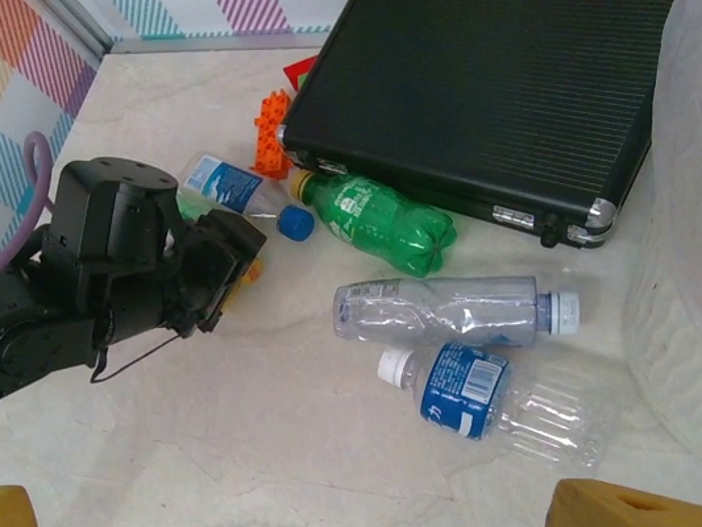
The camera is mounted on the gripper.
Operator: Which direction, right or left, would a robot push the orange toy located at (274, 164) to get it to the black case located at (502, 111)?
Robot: right
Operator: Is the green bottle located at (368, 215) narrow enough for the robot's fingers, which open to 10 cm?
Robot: yes
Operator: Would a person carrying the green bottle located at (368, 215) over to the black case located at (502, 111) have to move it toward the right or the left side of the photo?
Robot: right
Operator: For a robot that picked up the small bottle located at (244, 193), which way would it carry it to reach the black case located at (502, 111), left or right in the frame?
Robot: right
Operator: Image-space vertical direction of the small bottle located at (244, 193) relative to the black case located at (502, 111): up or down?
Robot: down
